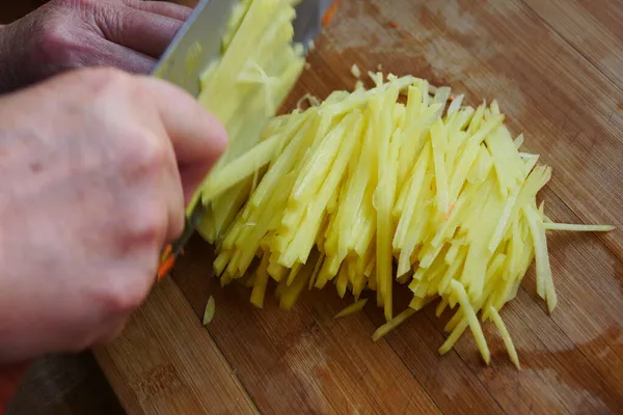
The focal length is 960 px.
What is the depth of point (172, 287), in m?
0.473
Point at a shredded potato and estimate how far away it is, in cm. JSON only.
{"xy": [393, 208], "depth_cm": 44.5}
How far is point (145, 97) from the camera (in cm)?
30.9
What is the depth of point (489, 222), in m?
0.449
